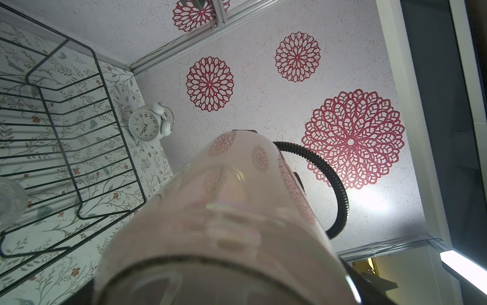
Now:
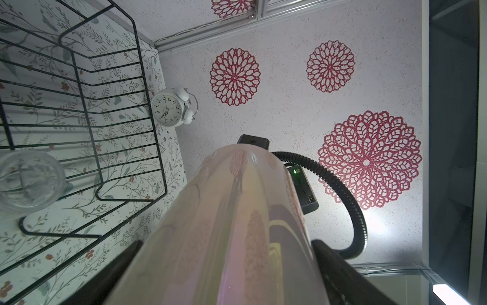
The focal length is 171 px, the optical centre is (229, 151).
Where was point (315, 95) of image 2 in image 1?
[288, 86]
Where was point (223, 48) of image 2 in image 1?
[194, 59]
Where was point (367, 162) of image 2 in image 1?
[351, 141]
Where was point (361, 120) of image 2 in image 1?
[337, 102]
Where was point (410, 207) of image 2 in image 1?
[403, 178]
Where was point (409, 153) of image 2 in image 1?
[390, 125]
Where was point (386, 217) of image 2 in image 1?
[381, 193]
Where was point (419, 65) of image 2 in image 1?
[381, 39]
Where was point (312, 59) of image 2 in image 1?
[279, 53]
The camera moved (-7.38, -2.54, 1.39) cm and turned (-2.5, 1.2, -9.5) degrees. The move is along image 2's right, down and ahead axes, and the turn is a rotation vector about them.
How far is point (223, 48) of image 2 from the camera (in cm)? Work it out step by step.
Same point in image 1: (194, 59)
Lens distortion: small, but non-square pixels can throw off triangulation
Depth by eye ~ 68.8 cm
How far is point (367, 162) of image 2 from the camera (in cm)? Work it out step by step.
Same point in image 1: (351, 141)
Lens distortion: small
Corrected for the turn = (351, 141) rotated by (2.5, -1.2, 9.5) degrees = (346, 153)
Shift in x = 346 - 367 = -21 px
Pixels from centre = 346 - 229 = 117 px
Depth = (focal length * move right - pixels from centre * move ahead) / shift = (171 * (-7.38) - 117 * 1.39) / (-21) = (-1261.98 - 162.63) / (-21) = -1424.61 / (-21) = 67.8 cm
